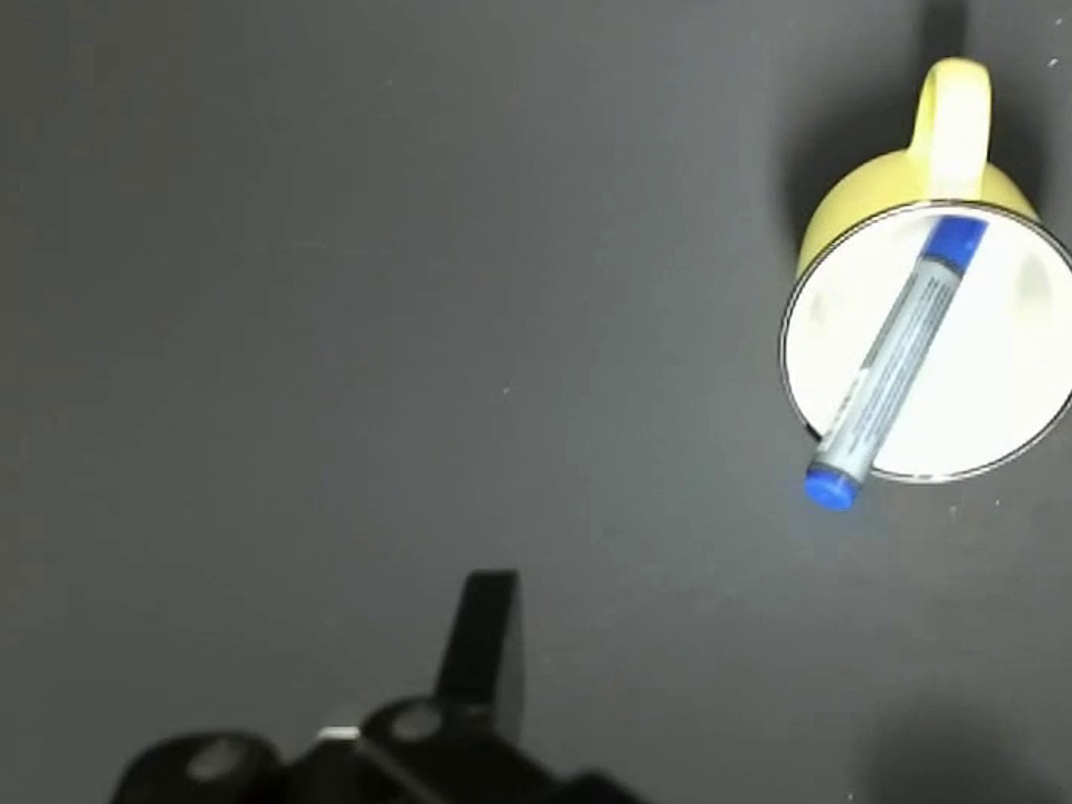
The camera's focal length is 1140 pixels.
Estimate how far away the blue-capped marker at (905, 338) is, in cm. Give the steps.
True size ≈ 10.0 cm
Edges: (820, 503), (969, 217)
Apparent size = sqrt((969 - 820)^2 + (503 - 217)^2) = 322 px
Depth = focal length * true size / apparent size = 1140 * 10.0 / 322 = 35.4 cm
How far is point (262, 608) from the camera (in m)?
0.576
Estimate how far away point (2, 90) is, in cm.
45.4
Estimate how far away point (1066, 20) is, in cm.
38.2
